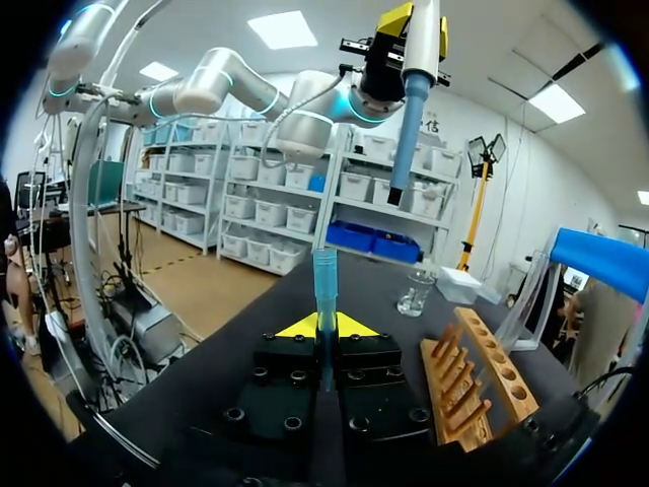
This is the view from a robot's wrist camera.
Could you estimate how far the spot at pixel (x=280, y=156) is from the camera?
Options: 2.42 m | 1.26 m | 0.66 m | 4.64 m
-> 2.42 m
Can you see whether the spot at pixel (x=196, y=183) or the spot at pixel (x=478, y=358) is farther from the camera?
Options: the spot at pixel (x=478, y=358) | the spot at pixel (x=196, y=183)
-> the spot at pixel (x=196, y=183)
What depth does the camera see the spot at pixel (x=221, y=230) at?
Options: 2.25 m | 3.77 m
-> 2.25 m
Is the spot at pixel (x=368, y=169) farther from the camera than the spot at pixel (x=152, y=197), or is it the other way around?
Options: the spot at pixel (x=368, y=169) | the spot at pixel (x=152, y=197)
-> the spot at pixel (x=152, y=197)
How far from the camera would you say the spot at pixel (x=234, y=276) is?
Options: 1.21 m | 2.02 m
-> 2.02 m
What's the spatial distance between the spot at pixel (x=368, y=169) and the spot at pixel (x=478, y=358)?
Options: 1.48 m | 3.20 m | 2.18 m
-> 2.18 m
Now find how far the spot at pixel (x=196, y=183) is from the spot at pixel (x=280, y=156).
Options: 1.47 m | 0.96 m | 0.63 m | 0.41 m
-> 1.47 m
